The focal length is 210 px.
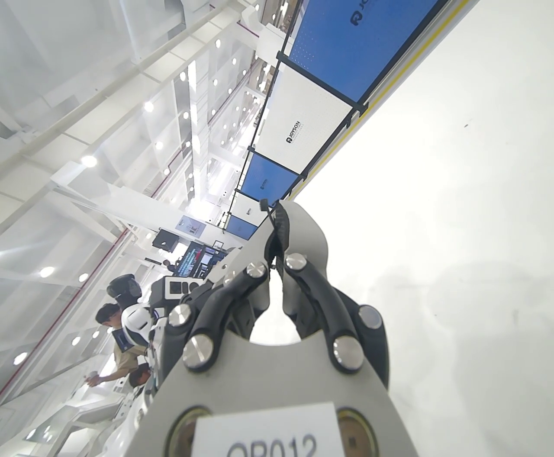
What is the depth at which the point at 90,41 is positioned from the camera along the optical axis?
419.9cm

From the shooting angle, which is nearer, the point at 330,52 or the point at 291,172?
the point at 330,52

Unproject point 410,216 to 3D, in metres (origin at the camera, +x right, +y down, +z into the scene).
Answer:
(0.144, -0.002, 0.215)

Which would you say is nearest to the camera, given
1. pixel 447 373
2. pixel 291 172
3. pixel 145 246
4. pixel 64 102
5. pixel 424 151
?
pixel 447 373

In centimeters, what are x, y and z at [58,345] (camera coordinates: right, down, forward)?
(-638.7, 368.8, 546.1)

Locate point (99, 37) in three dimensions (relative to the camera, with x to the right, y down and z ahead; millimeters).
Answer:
(-4092, -4063, 4311)

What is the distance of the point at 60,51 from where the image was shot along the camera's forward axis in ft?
12.55

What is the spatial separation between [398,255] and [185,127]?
28.042ft

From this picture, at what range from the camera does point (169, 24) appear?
18.677 feet

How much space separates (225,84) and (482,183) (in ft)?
30.48

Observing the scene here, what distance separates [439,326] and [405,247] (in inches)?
3.05

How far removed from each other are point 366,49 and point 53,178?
239.95 inches

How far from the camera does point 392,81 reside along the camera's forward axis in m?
1.79

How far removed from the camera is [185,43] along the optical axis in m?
5.89

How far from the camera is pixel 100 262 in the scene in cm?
609.4

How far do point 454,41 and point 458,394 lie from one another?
1.327 ft

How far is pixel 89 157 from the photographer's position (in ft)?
15.16

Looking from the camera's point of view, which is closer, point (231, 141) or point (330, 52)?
point (330, 52)

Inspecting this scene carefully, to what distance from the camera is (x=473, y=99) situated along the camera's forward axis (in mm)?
203

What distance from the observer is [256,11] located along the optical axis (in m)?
6.92

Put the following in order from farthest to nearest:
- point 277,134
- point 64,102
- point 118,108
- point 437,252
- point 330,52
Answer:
point 118,108
point 64,102
point 277,134
point 330,52
point 437,252

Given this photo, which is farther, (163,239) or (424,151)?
(163,239)

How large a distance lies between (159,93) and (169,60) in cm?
94.2
